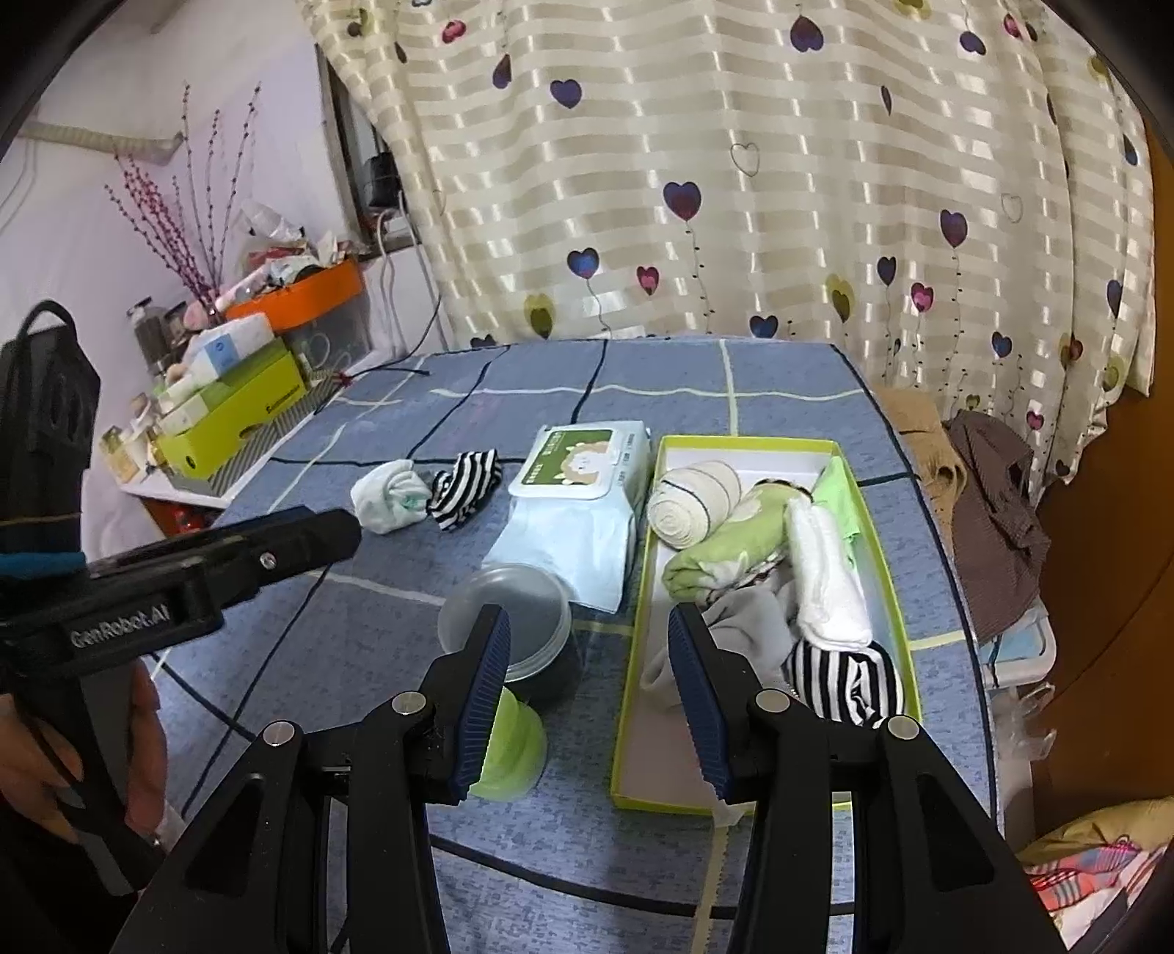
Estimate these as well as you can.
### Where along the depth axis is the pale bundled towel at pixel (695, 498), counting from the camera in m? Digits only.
0.273

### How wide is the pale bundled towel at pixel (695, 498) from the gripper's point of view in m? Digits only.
0.048

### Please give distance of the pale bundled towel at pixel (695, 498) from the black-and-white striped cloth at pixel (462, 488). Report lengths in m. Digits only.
0.190

